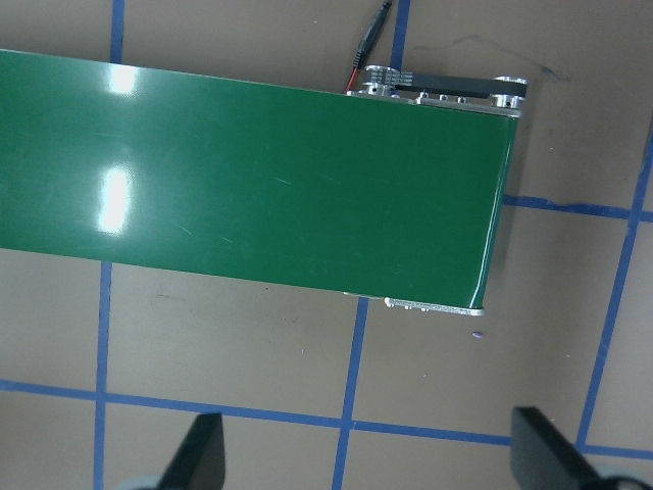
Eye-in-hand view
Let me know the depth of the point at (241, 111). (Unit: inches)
14.0

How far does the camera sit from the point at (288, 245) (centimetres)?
37.3

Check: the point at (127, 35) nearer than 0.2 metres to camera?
No.

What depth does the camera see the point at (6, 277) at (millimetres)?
449

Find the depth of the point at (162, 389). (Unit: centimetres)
46.9

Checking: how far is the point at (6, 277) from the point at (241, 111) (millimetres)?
291

